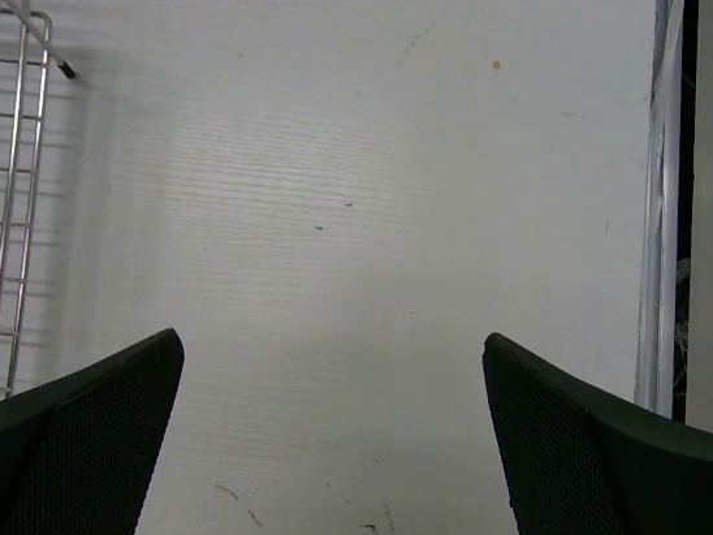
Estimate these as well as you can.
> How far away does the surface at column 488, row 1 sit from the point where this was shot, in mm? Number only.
311
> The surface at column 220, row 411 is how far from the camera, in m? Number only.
0.294
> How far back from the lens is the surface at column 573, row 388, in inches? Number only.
3.9
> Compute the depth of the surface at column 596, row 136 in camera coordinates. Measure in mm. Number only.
305
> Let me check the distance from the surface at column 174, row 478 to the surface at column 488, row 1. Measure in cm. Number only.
34.0
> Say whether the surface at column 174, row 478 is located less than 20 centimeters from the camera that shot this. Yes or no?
no
